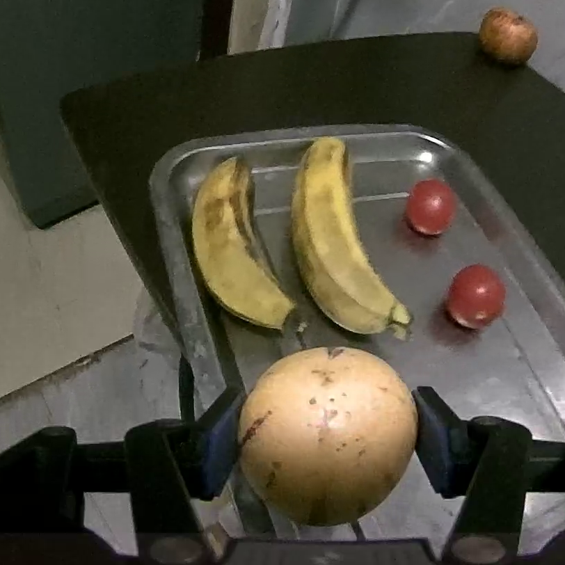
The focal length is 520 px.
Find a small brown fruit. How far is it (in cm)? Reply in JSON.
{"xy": [509, 39], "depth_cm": 46.6}
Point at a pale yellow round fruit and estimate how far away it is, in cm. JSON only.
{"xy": [328, 428], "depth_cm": 12.4}
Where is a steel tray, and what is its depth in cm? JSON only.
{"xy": [540, 369], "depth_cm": 25.4}
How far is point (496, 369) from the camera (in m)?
0.250
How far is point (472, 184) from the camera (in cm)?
32.1
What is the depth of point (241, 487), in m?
0.173
